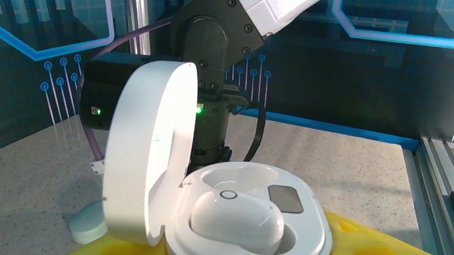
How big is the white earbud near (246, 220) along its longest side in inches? ~0.9 inches.
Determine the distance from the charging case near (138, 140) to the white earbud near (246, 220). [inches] ~1.2 inches.
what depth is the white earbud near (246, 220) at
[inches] ~2.7 inches.
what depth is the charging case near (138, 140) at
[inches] ~2.3 inches.
